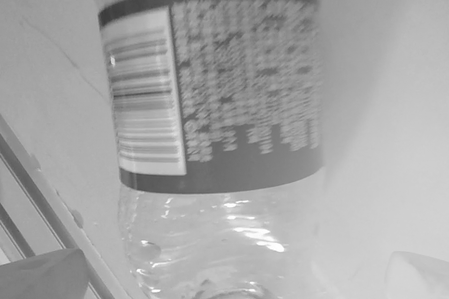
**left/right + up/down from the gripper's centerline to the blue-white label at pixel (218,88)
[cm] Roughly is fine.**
0 centimeters to the left and 5 centimeters up

